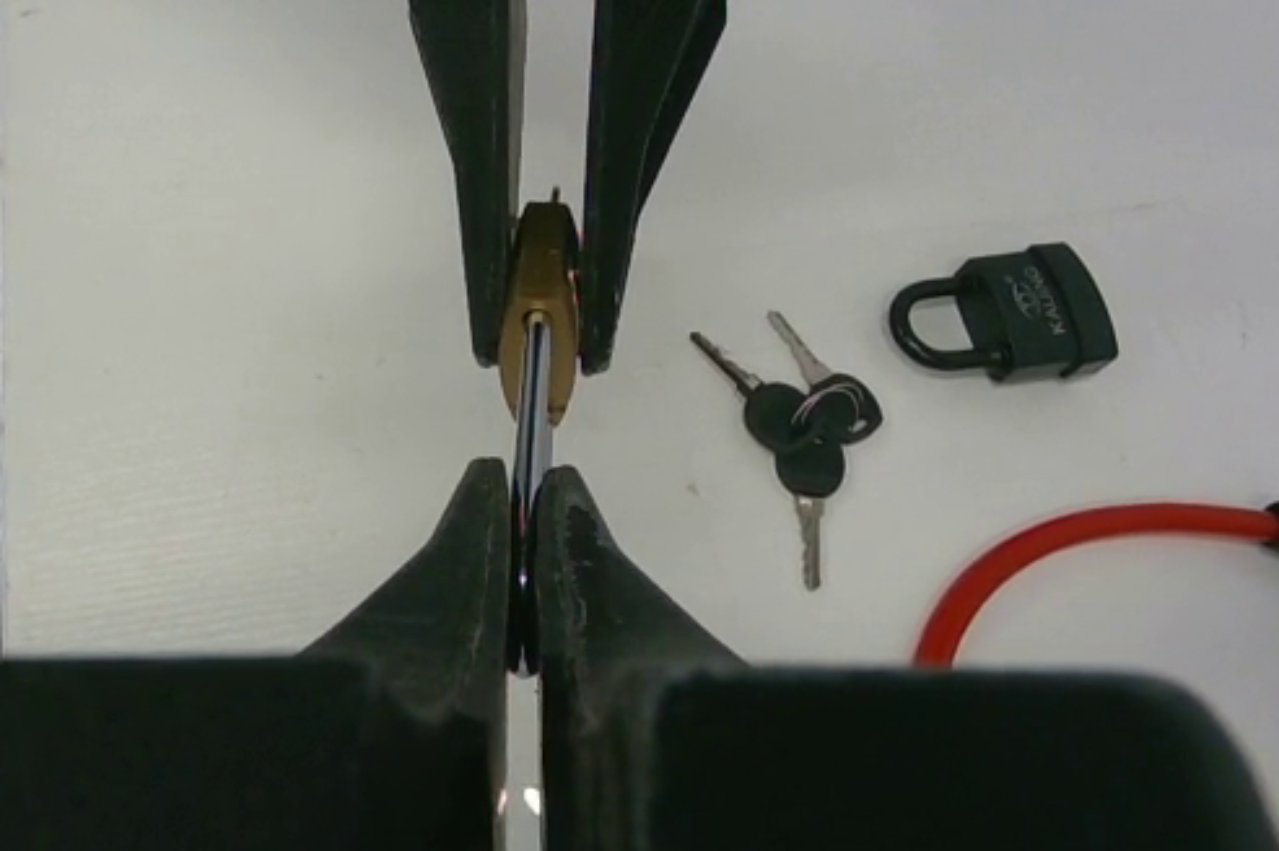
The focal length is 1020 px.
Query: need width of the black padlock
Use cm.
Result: Somewhere near 5.3 cm.
